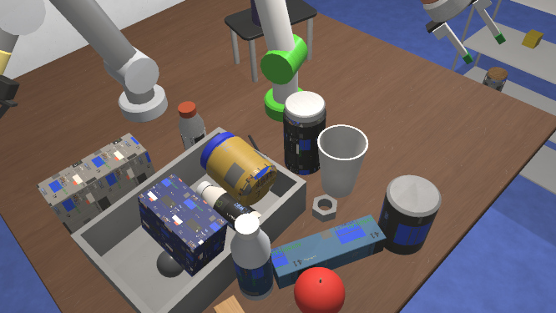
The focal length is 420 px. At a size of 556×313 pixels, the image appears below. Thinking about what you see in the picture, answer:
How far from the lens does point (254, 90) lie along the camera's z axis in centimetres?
93.4

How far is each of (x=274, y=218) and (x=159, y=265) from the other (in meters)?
0.182

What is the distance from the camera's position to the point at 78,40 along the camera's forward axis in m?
1.069

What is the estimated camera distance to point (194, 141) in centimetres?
73.6

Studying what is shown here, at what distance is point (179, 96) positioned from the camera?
0.930m

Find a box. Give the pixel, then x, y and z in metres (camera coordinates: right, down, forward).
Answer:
(97,182), at (-0.285, 0.041, 0.648)

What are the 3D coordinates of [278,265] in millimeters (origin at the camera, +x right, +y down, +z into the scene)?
(0, 156, 594)

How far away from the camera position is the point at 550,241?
1.491 m

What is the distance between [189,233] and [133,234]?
0.603ft

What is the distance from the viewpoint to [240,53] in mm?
1039

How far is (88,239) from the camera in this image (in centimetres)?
61.4

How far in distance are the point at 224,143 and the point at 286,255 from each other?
0.195 metres

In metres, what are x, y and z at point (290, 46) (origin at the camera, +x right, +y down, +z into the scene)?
(0.021, -0.198, 0.759)

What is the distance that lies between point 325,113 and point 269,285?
11.30 inches

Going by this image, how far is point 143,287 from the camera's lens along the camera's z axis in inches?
24.19
